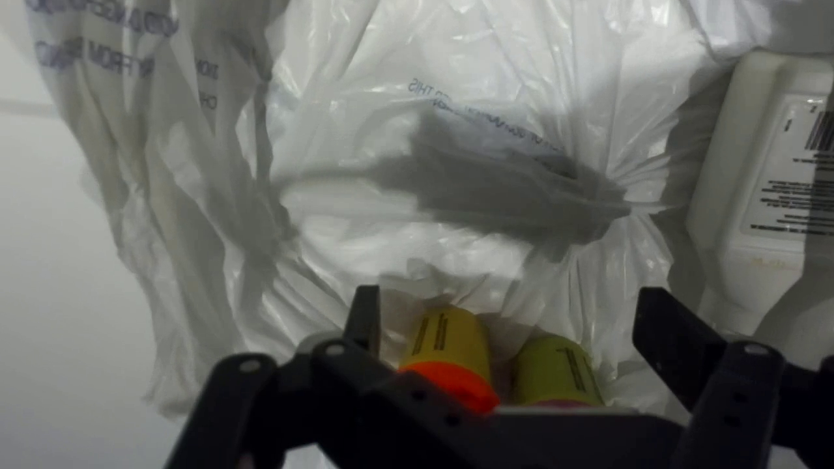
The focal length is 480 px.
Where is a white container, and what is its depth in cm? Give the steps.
Location: (760, 230)
Opposite edges: (760, 51), (760, 322)
Apparent size = 322 − 51 = 271 px
Physical size ≈ 9.5 cm
Depth = focal length × physical size ÷ apparent size = 480 × 9.5 ÷ 271 = 16.8 cm
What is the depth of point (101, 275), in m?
0.26
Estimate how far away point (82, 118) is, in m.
0.13
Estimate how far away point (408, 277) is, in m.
0.22
